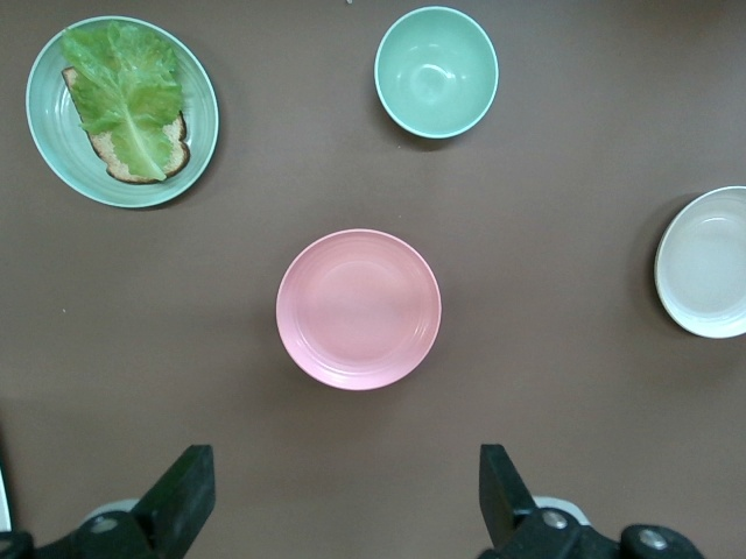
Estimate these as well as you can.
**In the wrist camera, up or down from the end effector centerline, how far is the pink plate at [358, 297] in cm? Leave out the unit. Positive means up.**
1.1

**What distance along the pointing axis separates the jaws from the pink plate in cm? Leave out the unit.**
40.3

